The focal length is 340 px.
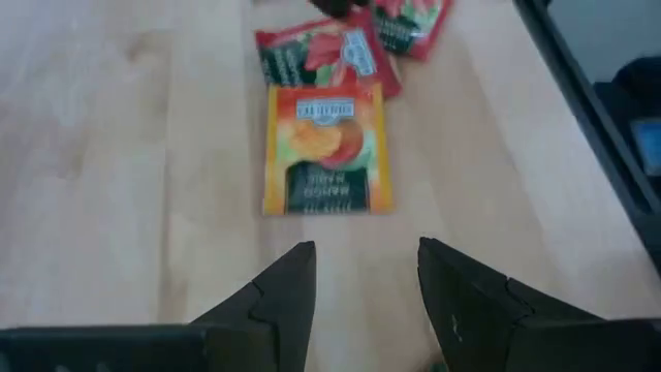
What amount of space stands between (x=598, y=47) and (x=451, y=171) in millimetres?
132

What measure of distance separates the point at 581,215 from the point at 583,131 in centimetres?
5.0

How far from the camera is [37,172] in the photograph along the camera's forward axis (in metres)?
0.186

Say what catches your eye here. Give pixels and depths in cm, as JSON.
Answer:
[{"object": "orange sachet", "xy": [326, 149], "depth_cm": 17.9}]

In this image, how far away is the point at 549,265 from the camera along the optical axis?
0.156 metres

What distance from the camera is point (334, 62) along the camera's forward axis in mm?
199

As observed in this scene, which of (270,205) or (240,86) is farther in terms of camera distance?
(240,86)

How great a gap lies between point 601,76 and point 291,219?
0.200m

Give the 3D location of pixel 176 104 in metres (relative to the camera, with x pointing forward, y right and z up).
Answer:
(0.201, -0.095, 0.051)

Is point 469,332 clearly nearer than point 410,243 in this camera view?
Yes

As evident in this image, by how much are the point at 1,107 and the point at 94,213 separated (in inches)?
4.13

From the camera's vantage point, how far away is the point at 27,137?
0.196 metres

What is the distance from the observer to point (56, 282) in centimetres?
16.2

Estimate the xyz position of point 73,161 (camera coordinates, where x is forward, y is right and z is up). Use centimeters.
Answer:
(18.8, -14.8, 1.6)

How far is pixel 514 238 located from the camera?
16.1 centimetres

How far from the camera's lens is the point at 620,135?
0.181 meters

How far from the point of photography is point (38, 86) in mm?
210
